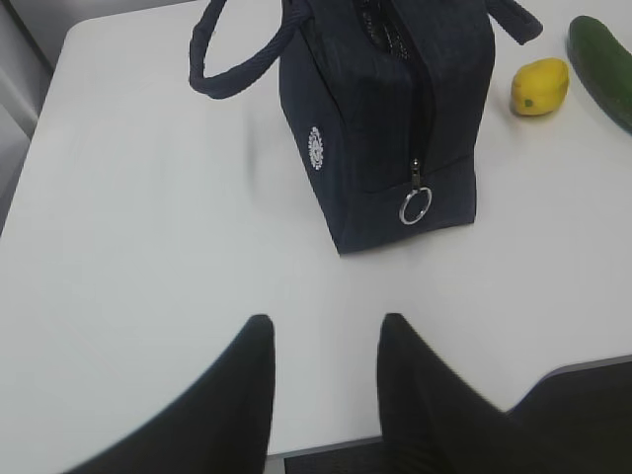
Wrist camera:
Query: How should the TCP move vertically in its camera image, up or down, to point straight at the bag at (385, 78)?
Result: up
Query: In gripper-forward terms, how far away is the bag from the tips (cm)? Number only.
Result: 14.4
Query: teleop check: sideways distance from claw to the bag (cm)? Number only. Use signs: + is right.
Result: +3.0
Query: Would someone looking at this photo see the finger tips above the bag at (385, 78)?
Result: no
